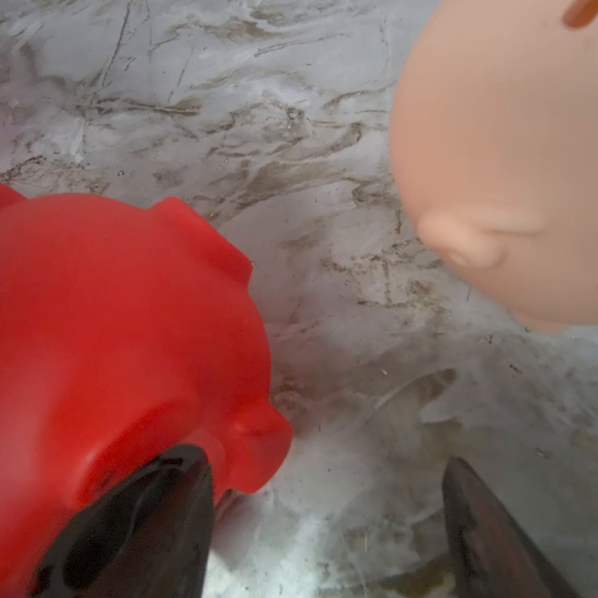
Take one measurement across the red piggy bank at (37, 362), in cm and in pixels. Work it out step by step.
Physical size ≈ 7.7 cm
Edge pixels: (37, 199), (37, 563)
Size in the image = 563 - 199 = 364 px
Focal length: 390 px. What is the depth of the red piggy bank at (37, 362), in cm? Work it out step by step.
Depth = focal length * physical size / size in the image = 390 * 7.7 / 364 = 8.2 cm
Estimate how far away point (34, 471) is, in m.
0.071
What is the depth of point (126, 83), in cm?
24.7
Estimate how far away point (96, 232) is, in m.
0.096
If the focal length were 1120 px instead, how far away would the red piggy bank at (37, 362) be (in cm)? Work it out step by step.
Depth = focal length * physical size / size in the image = 1120 * 7.7 / 364 = 23.7 cm
